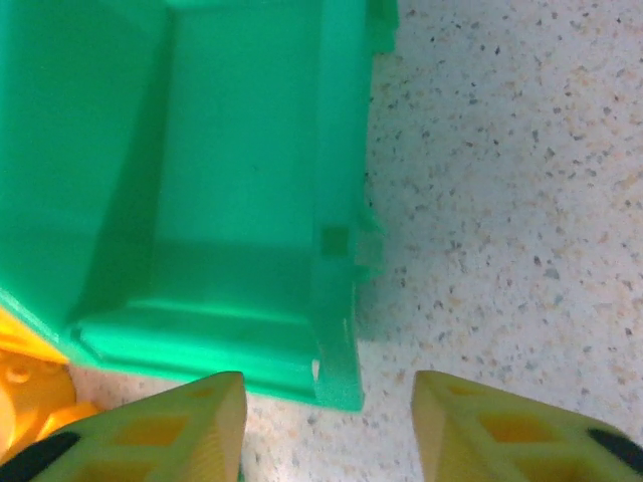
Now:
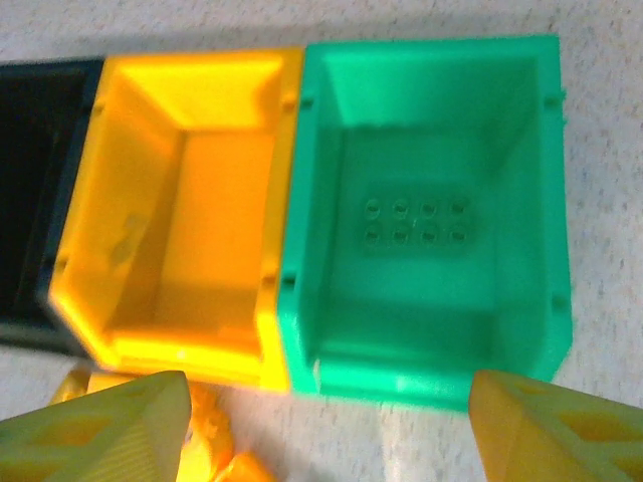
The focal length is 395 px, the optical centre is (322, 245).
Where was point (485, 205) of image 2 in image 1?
[305, 18]
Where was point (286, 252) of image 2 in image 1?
out of view
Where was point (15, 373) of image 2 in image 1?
out of view
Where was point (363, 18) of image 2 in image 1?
out of view
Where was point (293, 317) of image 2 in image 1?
out of view
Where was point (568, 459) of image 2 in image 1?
on the gripper
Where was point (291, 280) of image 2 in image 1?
out of view
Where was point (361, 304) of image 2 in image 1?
[177, 190]
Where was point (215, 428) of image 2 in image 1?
[27, 373]
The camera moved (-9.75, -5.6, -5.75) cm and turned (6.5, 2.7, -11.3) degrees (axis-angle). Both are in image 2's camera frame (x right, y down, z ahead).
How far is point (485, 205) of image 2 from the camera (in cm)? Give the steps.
Match in image 1: (305, 18)
Lens distortion: small
Corrected for the turn = (305, 18) rotated by (-6.5, -2.7, 11.3) degrees = (326, 73)
Disparity in x = 326 - 485 = -159 px
Pixels from centre = 326 - 322 = 4 px
Depth = (focal length × move right - pixels from centre × move ahead) / disparity = (395 × (-9.75) - 4 × (-5.75)) / (-159) = (-3851.25 - (-23)) / (-159) = -3828.25 / (-159) = 24.1 cm
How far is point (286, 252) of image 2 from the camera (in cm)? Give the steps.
Match in image 1: out of view, so can't triangulate
Estimated depth ≈ 18.0 cm
